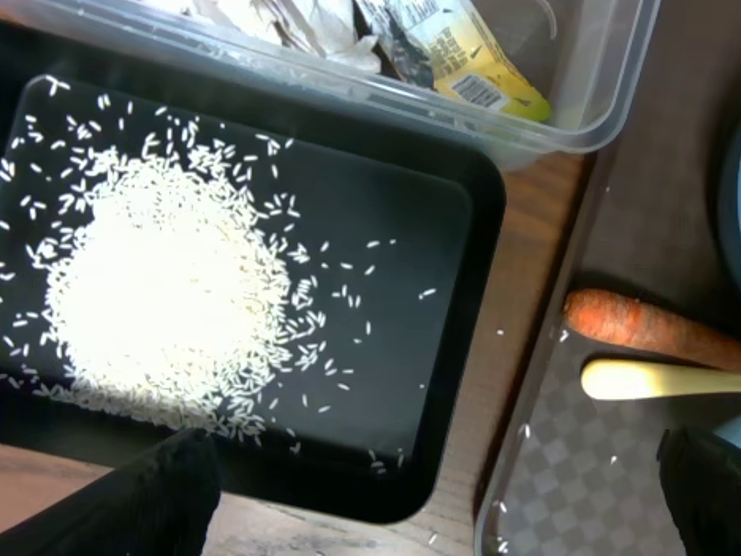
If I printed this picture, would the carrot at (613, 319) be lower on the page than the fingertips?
no

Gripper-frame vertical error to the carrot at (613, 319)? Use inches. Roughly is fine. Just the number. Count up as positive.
-3

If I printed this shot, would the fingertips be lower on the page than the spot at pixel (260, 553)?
no

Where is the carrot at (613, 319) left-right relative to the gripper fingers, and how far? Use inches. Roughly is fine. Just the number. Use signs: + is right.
+4

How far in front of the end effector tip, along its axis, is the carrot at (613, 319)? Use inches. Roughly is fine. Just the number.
6

